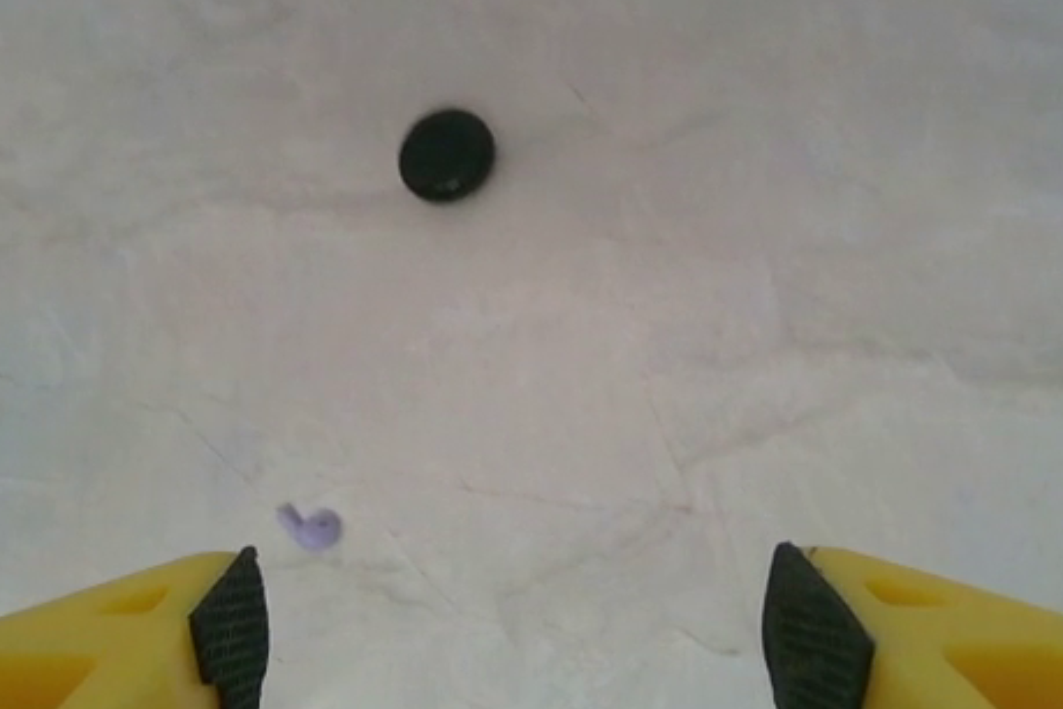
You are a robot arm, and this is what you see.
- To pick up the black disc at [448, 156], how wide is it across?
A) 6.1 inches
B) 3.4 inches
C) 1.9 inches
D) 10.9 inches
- C
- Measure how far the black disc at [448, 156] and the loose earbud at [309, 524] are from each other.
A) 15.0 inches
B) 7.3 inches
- B
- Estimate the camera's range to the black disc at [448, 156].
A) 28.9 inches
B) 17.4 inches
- B
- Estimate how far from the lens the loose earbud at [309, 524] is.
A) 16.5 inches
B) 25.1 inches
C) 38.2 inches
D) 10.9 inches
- A
